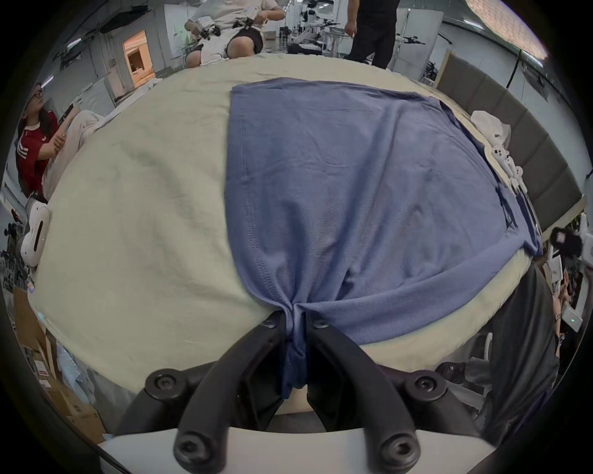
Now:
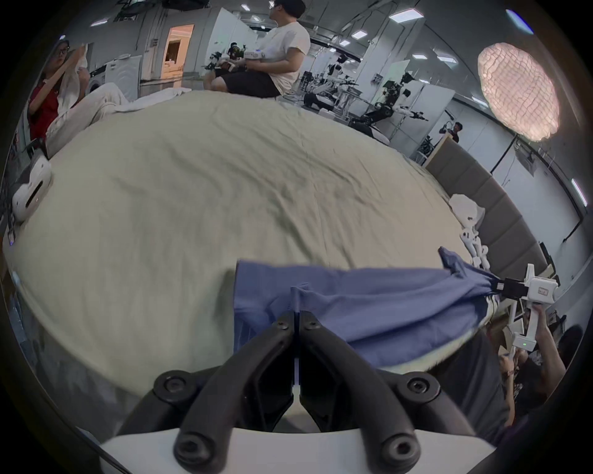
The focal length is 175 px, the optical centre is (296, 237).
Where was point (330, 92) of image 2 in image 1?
[314, 38]
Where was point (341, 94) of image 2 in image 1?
[326, 37]
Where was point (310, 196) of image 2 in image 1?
[302, 115]
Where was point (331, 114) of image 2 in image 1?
[321, 58]
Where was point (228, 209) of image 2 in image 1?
[201, 153]
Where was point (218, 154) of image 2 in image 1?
[191, 113]
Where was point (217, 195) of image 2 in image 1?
[190, 146]
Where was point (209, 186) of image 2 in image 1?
[181, 142]
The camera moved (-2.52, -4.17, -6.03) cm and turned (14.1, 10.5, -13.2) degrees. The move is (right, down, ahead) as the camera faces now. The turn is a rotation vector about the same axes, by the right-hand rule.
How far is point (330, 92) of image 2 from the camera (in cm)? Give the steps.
Same point in image 1: (314, 38)
Lens distortion: too large to triangulate
Depth by eye ≈ 306.1 cm
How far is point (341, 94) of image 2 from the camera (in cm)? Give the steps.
Same point in image 1: (326, 37)
Lens distortion: too large to triangulate
Depth by eye ≈ 309.3 cm
